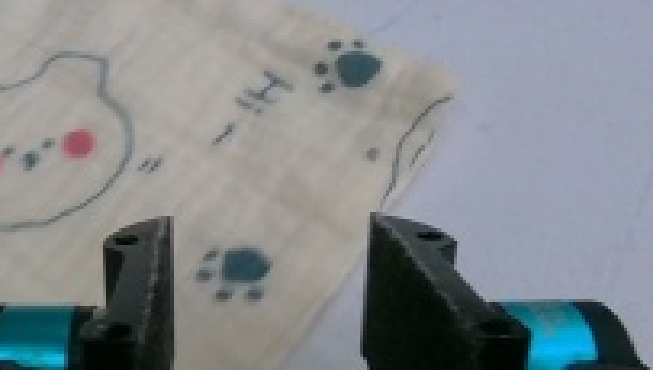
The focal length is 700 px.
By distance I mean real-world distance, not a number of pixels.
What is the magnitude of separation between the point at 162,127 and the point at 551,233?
90 mm

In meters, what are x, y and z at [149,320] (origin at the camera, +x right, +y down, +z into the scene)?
(-0.019, 0.015, 0.074)

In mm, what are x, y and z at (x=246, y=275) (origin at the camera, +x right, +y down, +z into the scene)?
(-17, 19, 144)

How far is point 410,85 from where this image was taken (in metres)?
0.182

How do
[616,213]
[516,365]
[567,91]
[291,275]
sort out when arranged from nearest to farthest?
[516,365], [291,275], [616,213], [567,91]

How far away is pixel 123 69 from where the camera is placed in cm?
17.3

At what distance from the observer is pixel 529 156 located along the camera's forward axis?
0.173m

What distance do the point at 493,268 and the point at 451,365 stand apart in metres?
0.079

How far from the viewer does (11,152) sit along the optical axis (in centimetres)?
15.4

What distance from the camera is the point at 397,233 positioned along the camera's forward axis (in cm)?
9.7

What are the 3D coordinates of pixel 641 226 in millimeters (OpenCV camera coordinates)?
(67, 10, 165)

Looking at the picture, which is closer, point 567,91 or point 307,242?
point 307,242

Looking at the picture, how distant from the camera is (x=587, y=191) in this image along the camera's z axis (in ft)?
0.554

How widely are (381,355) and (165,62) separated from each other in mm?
106

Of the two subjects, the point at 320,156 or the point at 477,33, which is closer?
the point at 320,156

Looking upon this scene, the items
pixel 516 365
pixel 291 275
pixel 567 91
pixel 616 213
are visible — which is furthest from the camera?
pixel 567 91

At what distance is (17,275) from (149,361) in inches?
3.06

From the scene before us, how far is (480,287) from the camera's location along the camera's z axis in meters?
0.150

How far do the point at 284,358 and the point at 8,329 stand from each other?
69 mm

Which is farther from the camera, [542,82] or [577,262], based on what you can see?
[542,82]

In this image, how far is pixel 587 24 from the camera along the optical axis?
0.663 ft

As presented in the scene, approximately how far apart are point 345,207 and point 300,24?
0.191 ft

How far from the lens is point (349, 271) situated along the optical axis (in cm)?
14.8
